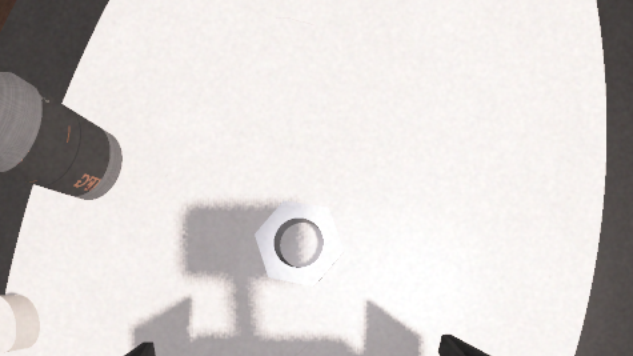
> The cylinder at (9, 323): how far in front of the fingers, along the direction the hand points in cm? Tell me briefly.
About 9.1 cm.
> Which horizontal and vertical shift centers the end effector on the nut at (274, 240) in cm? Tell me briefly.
Slide 0.6 cm left and 0.2 cm up.
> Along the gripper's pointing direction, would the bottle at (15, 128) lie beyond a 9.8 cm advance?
No.
